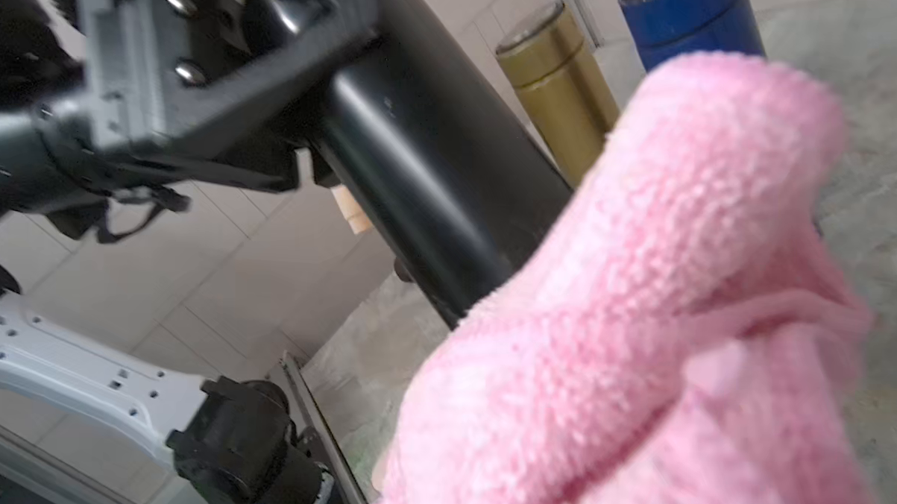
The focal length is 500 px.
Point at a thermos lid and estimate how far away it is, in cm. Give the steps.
Pixel: (542, 41)
Endpoints: (501, 66), (575, 21)
Apparent span = sqrt((575 - 501)^2 + (66 - 21)^2) = 87 px
True span ≈ 6.1 cm
Depth = focal length * true span / apparent span = 500 * 6.1 / 87 = 35.1 cm
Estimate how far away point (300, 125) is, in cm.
17.6
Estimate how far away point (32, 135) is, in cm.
19.7
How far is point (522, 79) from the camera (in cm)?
39.1
